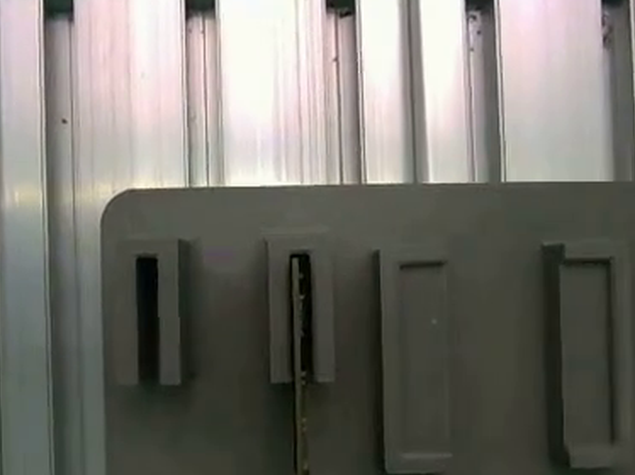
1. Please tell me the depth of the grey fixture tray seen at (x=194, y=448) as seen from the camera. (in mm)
~174 mm
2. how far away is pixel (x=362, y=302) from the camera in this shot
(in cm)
~17.8 cm
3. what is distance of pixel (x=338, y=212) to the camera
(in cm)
~18.1 cm
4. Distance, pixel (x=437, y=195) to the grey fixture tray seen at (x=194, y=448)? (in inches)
~3.7 in
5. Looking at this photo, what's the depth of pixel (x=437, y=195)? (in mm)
~183 mm
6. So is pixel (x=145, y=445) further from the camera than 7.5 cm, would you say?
yes
